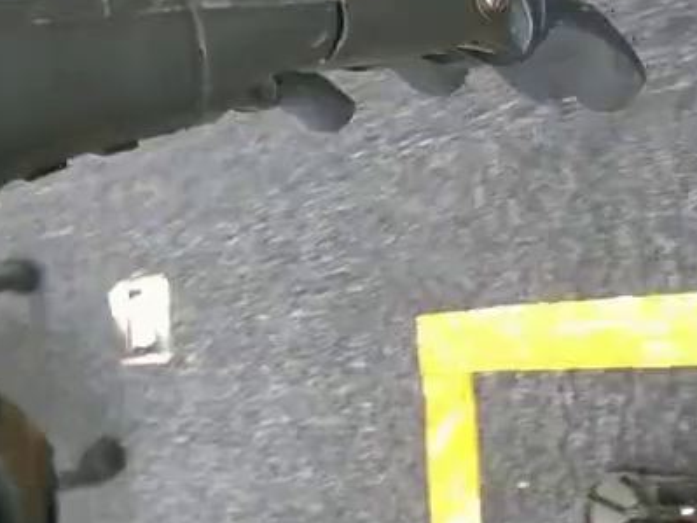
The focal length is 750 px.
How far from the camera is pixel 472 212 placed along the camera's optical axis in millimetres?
660

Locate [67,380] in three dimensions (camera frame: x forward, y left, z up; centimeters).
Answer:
(108.6, 38.1, -16.6)

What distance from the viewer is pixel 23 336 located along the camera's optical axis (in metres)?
1.157

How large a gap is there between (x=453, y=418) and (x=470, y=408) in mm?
22

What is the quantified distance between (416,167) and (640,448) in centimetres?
32.3

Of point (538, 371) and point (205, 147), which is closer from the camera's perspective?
point (538, 371)

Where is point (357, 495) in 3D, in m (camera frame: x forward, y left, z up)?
(0.752, -0.010, -0.238)

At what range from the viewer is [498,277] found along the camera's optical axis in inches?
25.25

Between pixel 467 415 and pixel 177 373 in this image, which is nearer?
pixel 467 415

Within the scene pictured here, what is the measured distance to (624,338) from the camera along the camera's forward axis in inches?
22.08

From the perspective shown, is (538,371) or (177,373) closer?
(538,371)

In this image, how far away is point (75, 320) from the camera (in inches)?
42.29

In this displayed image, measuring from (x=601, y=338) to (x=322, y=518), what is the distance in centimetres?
37.5

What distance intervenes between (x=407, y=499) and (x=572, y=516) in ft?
0.571

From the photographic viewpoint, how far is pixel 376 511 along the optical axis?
73.5cm

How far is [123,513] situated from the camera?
101.4cm

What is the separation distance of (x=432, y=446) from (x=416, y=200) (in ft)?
0.757

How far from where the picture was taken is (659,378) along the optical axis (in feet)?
1.776

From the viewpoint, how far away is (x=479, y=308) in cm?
65.4

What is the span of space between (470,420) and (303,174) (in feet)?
1.028

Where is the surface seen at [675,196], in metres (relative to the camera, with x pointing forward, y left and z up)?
(0.538, -0.245, 0.050)
